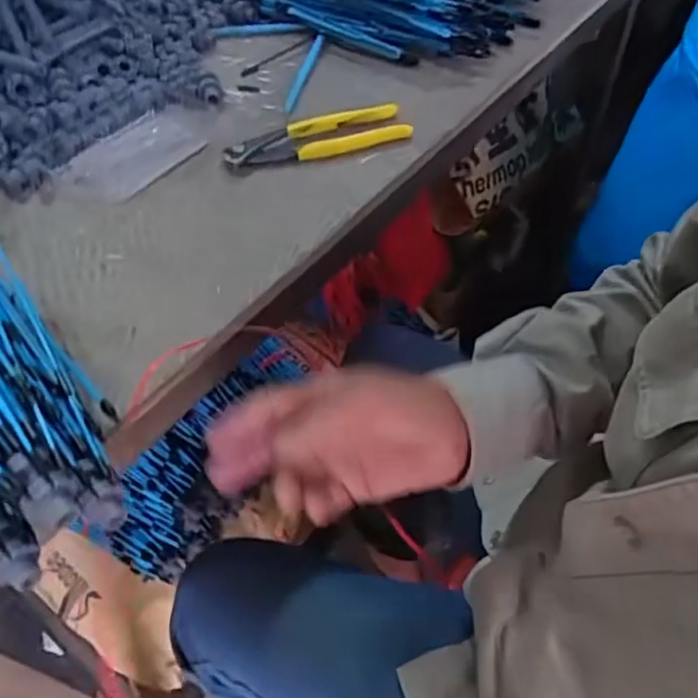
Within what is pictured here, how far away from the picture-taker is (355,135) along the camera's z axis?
55.4cm

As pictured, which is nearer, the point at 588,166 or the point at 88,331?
the point at 88,331

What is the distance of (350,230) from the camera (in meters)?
0.501

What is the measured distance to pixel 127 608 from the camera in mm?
886

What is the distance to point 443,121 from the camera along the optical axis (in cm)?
57.9

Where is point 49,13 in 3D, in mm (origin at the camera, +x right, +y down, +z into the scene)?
(-288, -323, 600)

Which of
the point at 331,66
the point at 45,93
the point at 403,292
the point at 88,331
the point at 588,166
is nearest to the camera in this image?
the point at 88,331

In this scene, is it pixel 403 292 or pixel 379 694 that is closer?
pixel 379 694

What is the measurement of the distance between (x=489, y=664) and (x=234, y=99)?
1.749 ft

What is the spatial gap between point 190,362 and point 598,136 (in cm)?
103.5

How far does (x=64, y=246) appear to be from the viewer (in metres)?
0.493

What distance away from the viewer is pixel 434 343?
117.5cm

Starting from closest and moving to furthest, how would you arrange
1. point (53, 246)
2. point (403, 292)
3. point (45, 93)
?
point (53, 246) < point (45, 93) < point (403, 292)

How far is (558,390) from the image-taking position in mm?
359

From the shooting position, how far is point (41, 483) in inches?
11.23

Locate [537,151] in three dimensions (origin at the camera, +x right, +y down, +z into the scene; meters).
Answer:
(0.287, -0.301, 0.952)

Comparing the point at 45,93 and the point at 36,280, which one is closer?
the point at 36,280

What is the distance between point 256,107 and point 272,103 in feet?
0.053

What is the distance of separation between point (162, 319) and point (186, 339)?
25 mm

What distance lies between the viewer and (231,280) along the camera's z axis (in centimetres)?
46.5

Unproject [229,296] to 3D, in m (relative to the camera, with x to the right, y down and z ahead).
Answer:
(-0.088, -0.038, 0.456)

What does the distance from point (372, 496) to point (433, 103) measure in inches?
15.61

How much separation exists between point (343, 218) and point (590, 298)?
0.201 metres
